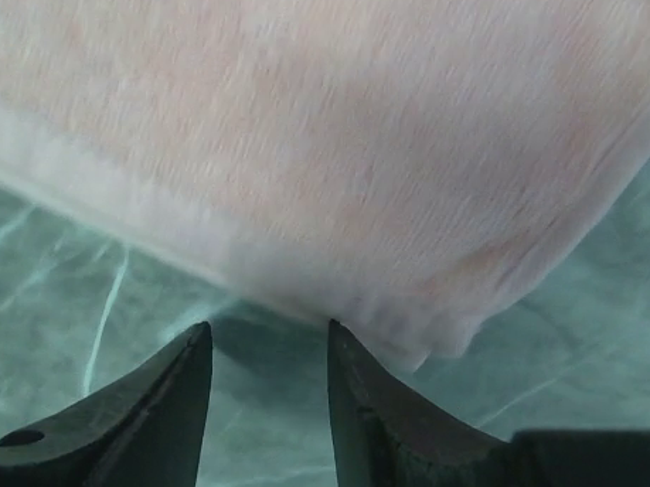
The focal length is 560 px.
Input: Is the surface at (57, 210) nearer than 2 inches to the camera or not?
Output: Nope
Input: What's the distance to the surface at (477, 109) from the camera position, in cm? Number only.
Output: 12.0
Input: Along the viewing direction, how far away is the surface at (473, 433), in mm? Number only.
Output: 79
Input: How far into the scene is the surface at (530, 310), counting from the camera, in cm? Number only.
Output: 14.8
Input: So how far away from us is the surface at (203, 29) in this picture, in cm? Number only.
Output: 11.2
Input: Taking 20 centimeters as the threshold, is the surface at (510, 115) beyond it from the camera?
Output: Nope
